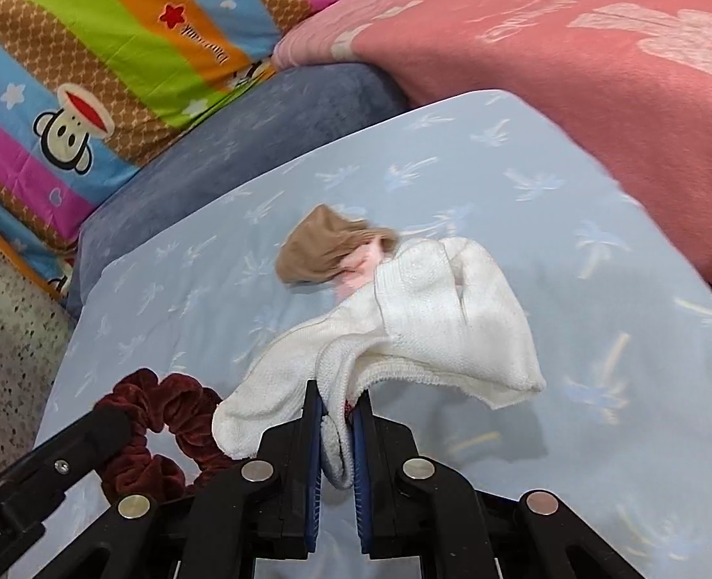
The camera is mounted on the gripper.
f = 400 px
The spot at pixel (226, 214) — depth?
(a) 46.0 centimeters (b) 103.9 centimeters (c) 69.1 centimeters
a
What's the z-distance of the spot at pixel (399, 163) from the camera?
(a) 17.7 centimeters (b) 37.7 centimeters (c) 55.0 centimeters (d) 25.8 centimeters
b
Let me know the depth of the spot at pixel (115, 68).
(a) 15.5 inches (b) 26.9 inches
b
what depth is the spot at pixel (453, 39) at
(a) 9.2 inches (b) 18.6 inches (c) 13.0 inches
b
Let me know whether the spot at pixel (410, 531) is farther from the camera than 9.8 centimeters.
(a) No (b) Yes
a
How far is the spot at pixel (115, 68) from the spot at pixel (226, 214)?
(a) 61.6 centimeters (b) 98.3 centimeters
a
